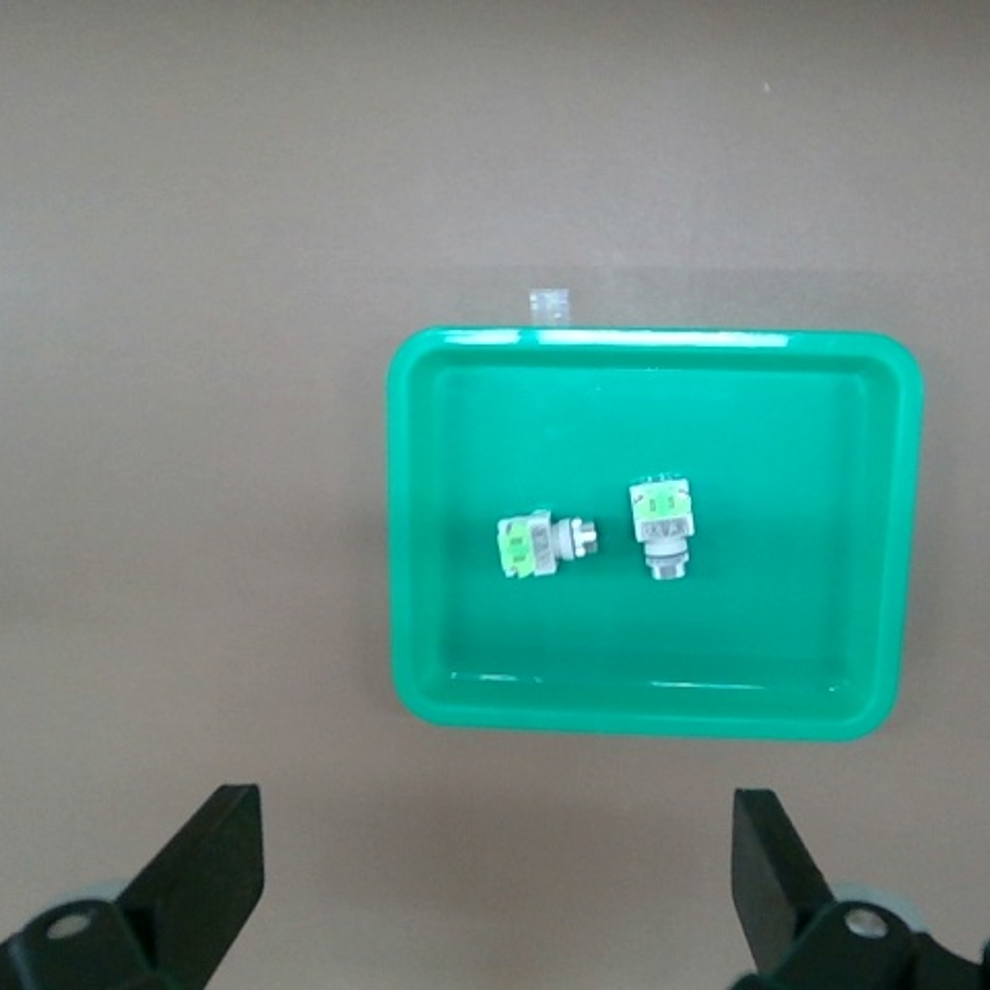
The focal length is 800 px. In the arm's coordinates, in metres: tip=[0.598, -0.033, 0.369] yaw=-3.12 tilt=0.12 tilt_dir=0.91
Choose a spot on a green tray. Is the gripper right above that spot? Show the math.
Green tray: pixel (788, 432)
Spot straight below the gripper: (578, 493)
Error right in the picture ≈ 0.136 m
Error up in the picture ≈ 0.039 m
Picture right, in the arm's axes = (cos(yaw), sin(yaw)) = (cos(-3.12), sin(-3.12)) = (-1.000, -0.022)
Picture up, in the arm's axes = (-sin(yaw), cos(yaw)) = (0.022, -1.000)
Move = error right · picture right + error up · picture up = 0.136 · (-1.000, -0.022) + 0.039 · (0.022, -1.000) = (-0.135, -0.042) m
New position = tip + move = (0.598, -0.033) + (-0.135, -0.042) = (0.463, -0.075) m
Distance to move = √((-0.135)² + (-0.042)²) = 0.141 m
Lined up (within 0.02 m)? 0.141 ≥ 0.02, so no
